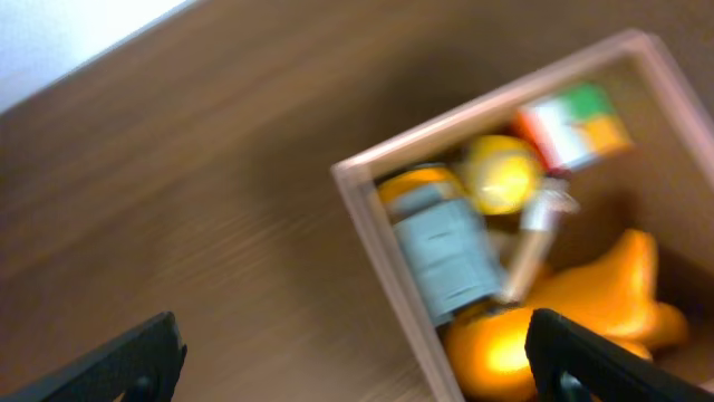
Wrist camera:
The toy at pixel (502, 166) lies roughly 0.184 m from the fingertips.
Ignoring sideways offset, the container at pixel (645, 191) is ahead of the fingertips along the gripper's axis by 0.152 m.
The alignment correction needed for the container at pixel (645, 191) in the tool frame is 0.195 m to the right and 0.029 m down.
